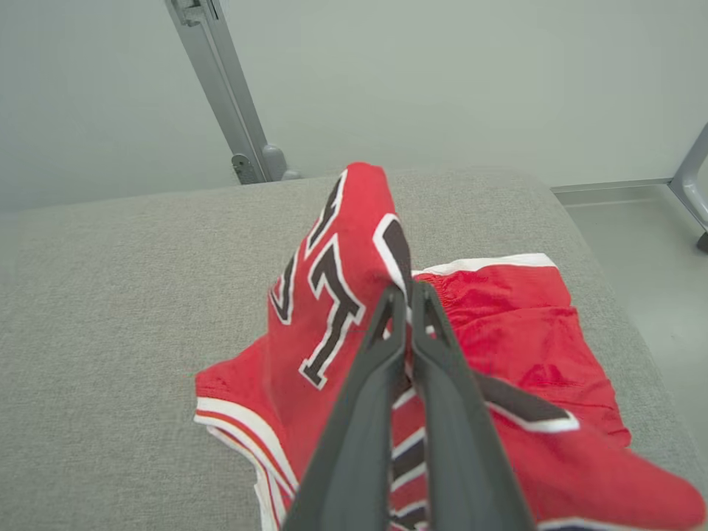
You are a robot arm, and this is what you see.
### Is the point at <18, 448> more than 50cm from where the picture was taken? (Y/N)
N

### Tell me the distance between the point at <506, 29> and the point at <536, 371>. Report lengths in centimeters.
59.3

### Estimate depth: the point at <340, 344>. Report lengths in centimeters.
12.9

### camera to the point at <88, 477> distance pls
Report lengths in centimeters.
26.0

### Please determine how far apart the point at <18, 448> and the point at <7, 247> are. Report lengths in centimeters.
26.4

